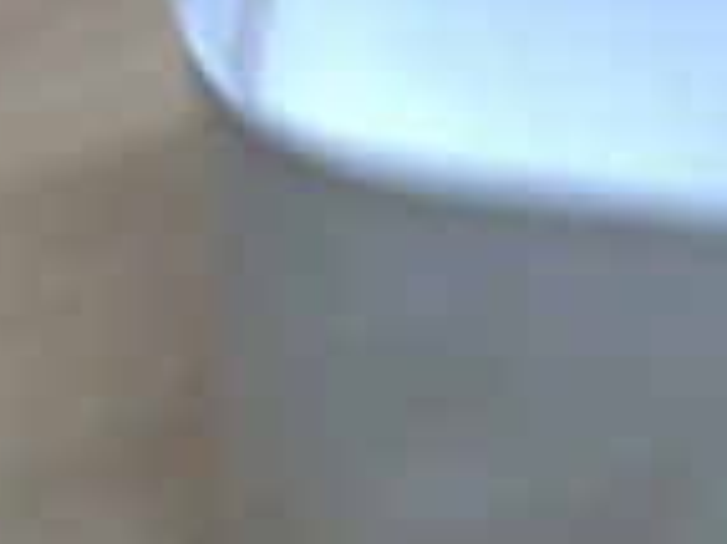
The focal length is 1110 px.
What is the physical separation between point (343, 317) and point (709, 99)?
198mm

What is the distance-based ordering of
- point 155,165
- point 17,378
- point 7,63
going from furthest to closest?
point 7,63
point 155,165
point 17,378

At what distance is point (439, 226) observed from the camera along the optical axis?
5.93 inches

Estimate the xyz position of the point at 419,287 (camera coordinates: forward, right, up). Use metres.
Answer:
(0.158, 0.008, -0.002)

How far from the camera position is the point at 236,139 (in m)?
0.15

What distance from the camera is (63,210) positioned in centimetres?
34.0

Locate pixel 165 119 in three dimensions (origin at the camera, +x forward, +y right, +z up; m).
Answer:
(0.379, -0.069, 0.052)

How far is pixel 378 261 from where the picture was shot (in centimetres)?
15.5

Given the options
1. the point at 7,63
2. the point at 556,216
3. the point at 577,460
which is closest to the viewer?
the point at 556,216

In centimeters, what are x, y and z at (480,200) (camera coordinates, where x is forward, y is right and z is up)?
(14.8, 1.5, 0.9)

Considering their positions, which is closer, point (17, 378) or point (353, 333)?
point (353, 333)

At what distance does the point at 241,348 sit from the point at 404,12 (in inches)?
5.97

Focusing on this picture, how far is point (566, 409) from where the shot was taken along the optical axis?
0.17 meters

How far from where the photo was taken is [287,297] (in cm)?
16.3

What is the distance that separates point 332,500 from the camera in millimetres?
186

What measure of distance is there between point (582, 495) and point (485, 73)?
6.40 inches

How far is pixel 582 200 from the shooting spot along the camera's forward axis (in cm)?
14.8

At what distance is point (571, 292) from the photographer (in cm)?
15.7

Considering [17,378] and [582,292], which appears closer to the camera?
[582,292]

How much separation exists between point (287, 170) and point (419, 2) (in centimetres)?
16.4

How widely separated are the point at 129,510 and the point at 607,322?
146 mm

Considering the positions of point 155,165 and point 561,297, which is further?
point 155,165

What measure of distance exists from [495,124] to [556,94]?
1.9cm
